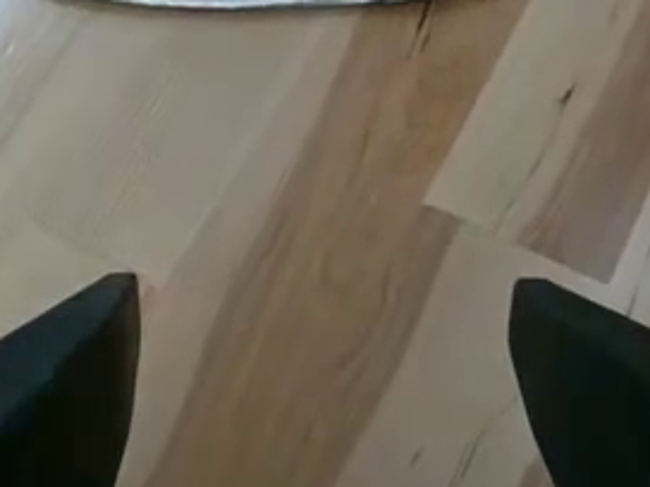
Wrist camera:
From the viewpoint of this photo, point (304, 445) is 16.7 cm away.
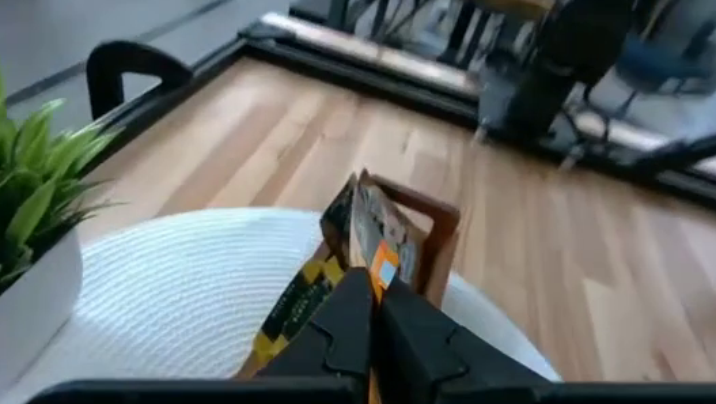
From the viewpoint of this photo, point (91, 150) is 20.0 cm away.
